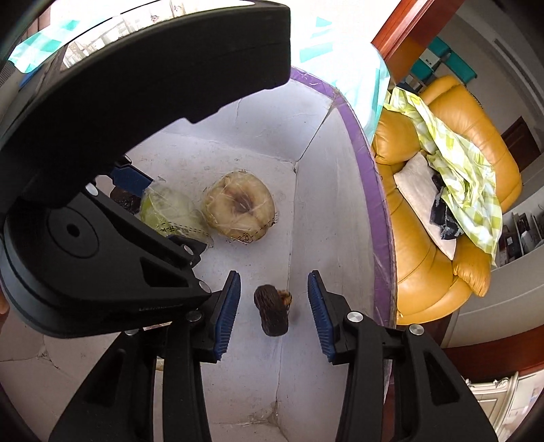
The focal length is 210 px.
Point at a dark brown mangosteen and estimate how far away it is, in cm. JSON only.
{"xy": [271, 311], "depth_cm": 14.2}
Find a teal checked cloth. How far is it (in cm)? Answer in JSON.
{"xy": [340, 78], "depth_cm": 20.5}
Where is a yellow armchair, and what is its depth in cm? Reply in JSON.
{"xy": [422, 260], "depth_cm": 60.7}
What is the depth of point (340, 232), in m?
0.138
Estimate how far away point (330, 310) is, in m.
0.078
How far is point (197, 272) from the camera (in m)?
0.170
